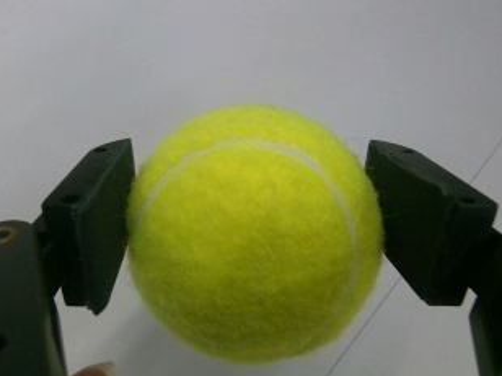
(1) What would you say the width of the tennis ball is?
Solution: About 3 in
